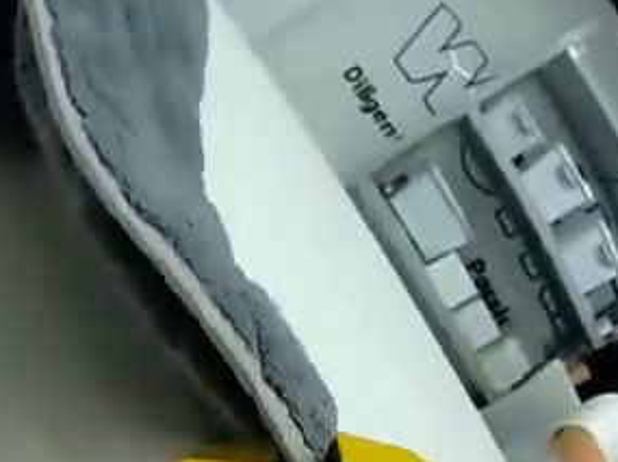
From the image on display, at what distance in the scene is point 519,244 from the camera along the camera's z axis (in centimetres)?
239.7

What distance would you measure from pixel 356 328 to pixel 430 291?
1.667m

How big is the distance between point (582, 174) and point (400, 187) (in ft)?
2.834

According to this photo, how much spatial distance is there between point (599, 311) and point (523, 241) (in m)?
0.666

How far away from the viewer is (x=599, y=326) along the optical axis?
200.7cm

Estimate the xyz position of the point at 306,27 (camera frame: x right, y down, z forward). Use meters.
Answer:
(-0.006, -1.176, 2.467)

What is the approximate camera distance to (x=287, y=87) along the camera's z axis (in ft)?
8.390

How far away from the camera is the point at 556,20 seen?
7.181ft

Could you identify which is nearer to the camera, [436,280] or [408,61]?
[436,280]

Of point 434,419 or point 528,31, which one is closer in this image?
point 434,419

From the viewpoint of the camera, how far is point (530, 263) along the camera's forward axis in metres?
2.392

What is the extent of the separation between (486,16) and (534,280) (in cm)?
153.5

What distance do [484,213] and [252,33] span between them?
1.639 meters

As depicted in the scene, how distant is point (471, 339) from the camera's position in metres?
2.162

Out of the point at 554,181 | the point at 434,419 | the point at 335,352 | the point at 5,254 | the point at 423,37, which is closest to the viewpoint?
the point at 5,254

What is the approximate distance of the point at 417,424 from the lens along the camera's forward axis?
45.0cm

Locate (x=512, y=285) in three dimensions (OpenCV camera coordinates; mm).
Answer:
(1164, 310, 2429)

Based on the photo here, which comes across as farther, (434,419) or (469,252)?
(469,252)

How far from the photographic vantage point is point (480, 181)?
2.403 m

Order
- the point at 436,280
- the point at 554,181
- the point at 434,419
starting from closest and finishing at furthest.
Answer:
the point at 434,419 → the point at 554,181 → the point at 436,280

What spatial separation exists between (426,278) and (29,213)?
1992 mm

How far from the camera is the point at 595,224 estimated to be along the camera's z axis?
5.700 feet

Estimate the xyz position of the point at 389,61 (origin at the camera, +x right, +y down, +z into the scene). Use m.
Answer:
(0.455, -0.947, 2.428)
